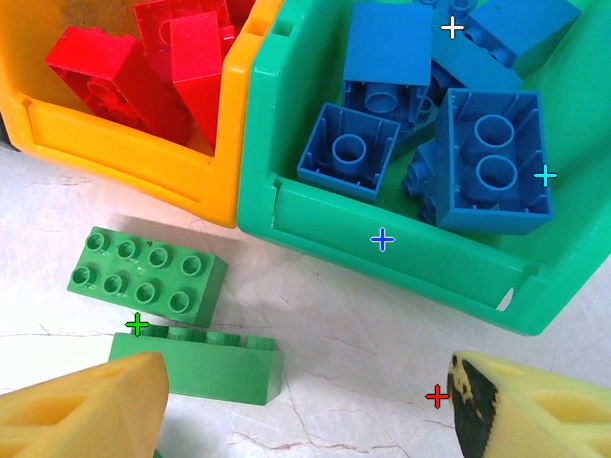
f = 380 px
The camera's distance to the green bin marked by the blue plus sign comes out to 136 mm.
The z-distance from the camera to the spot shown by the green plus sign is 151 mm.
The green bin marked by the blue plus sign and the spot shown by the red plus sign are 75 mm apart.
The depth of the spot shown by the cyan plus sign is 120 mm.
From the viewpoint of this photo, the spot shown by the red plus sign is 156 mm away.
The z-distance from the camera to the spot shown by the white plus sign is 170 mm.
